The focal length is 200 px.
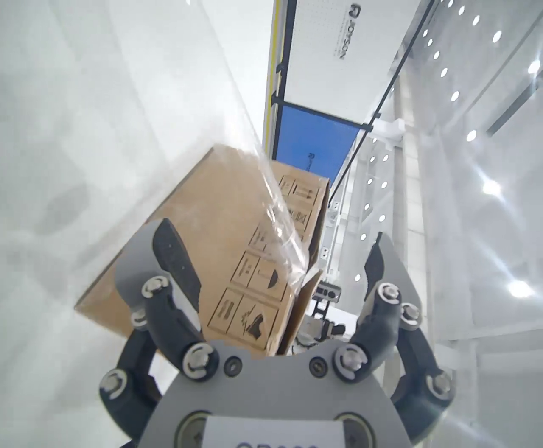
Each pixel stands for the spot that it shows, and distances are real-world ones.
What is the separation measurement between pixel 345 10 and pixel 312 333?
234.3 cm

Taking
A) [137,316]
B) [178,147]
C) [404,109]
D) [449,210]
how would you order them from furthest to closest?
[404,109] → [449,210] → [178,147] → [137,316]

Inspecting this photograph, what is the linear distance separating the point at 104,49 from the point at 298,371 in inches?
7.65

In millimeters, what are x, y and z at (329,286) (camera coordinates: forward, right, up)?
(481, 128, -149)

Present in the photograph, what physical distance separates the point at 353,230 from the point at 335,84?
5.433 metres

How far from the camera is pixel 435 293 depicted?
4.729 m

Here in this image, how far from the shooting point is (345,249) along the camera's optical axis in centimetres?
665.8

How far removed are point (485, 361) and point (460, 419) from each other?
1.299 meters

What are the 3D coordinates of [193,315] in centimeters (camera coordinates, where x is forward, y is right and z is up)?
(8.1, -3.4, -3.7)

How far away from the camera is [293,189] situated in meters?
0.248

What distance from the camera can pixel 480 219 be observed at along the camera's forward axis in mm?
4112

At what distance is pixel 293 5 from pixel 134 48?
2.326 m

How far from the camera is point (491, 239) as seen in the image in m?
3.817

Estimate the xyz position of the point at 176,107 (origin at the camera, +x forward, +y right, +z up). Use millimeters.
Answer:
(187, -94, 110)

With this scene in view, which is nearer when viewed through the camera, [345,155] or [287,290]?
[287,290]

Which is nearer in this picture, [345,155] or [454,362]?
[345,155]

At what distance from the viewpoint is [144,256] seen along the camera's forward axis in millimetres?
83

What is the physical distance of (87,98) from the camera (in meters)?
0.114

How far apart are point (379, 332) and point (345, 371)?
0.020m

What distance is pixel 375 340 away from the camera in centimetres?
6.6

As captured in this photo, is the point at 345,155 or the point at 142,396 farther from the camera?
the point at 345,155

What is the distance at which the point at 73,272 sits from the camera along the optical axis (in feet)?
0.473

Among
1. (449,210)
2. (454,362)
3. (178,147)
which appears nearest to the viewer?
(178,147)
